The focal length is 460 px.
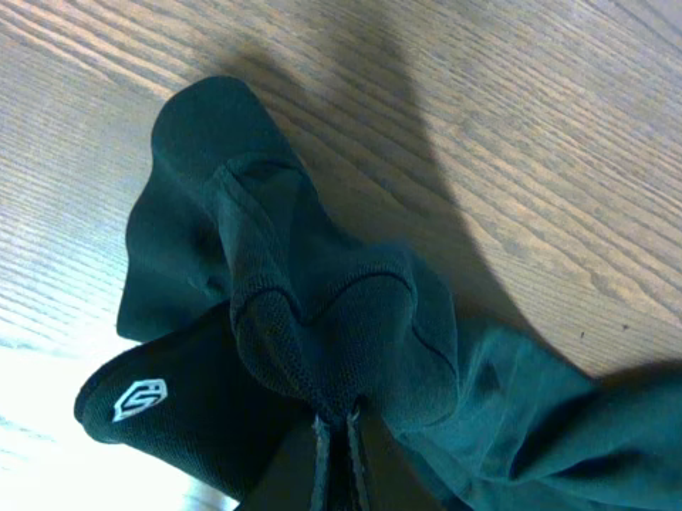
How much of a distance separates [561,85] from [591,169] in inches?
2.67

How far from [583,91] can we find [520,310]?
17.2 cm

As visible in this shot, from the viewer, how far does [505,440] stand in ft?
1.155

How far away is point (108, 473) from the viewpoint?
32.9cm

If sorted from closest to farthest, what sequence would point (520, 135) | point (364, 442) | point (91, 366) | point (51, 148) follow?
point (364, 442) < point (51, 148) < point (91, 366) < point (520, 135)

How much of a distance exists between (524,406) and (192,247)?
27.4 cm

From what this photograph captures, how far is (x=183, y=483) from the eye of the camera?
33.8cm

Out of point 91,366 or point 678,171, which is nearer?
point 91,366

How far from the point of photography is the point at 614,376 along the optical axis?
38.0cm

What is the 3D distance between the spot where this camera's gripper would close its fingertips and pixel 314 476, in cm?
3.4

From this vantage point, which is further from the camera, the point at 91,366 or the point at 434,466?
the point at 434,466

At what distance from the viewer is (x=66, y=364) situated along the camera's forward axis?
0.316 meters

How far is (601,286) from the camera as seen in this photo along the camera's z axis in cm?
36.8

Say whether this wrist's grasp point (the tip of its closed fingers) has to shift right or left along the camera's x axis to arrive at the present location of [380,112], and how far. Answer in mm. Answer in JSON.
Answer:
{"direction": "right", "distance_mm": 29}

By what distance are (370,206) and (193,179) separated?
131 millimetres

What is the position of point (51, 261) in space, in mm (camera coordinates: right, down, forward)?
(-194, 4, 306)

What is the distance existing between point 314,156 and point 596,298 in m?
0.250

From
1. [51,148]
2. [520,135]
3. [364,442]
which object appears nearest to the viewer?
[364,442]

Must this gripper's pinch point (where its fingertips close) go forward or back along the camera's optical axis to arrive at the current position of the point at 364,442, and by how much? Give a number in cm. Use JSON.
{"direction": "back", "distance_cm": 2.4}

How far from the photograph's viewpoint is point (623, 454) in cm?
36.6

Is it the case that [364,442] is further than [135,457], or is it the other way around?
[135,457]

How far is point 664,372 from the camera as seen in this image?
0.387 m

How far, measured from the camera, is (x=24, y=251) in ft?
0.994

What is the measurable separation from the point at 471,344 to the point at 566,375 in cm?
9.3

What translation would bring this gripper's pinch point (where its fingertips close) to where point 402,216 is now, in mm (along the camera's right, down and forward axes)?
(46, -62, 242)

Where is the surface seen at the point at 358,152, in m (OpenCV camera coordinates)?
(0.012, -0.073, 0.327)

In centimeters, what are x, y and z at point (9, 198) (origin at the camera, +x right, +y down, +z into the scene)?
(-21.7, -3.8, 29.8)
